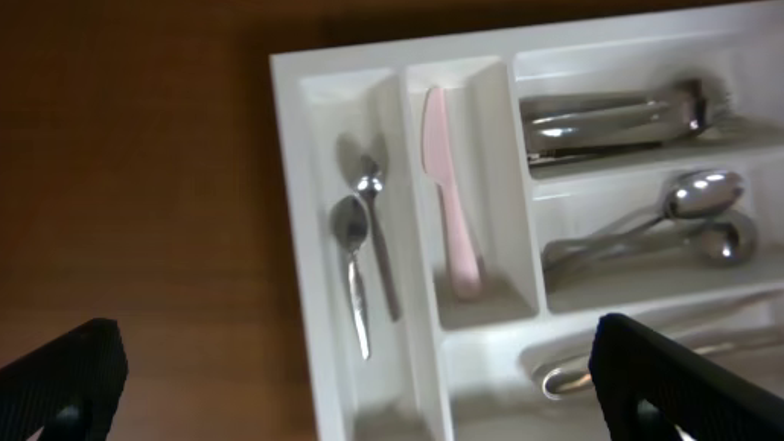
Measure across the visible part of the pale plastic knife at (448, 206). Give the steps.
Real size ≈ 16.7 cm
Edges: (427, 98), (467, 298)
Size in pixels = √((467 − 427)² + (298 − 98)²) = 204 px
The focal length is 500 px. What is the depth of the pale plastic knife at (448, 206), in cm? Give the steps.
Depth = focal length × real size ÷ size in pixels = 500 × 16.7 ÷ 204 = 40.9 cm
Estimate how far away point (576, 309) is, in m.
0.368
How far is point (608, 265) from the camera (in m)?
0.407
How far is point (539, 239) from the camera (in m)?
0.412
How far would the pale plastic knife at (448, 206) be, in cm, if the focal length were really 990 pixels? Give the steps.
Depth = focal length × real size ÷ size in pixels = 990 × 16.7 ÷ 204 = 81.0 cm
